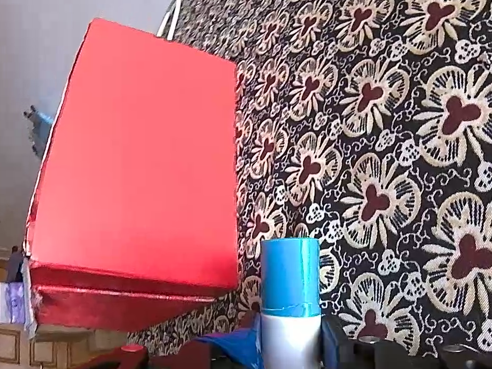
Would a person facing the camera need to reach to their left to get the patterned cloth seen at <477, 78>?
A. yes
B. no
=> A.
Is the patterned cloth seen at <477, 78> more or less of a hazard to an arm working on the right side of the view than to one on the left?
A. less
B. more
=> B.
